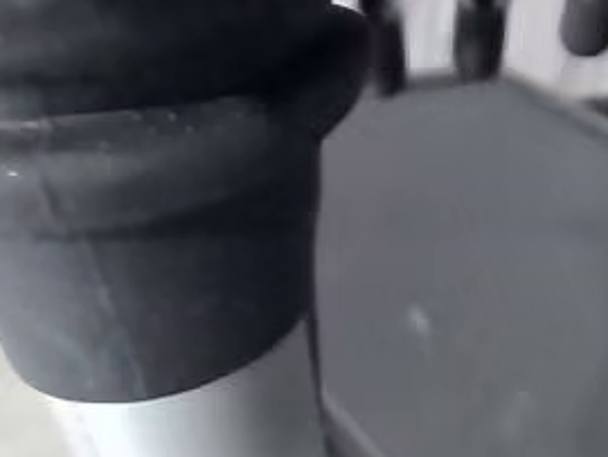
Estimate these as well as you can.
Comparing how far the surface at (131, 287) and the surface at (487, 10) are from the camera, the nearer is the surface at (131, 287).
The camera sees the surface at (127, 307) at a depth of 2.7 inches.
The real-world distance between the surface at (287, 32) and the surface at (181, 210) is approximately 0.7 inches.
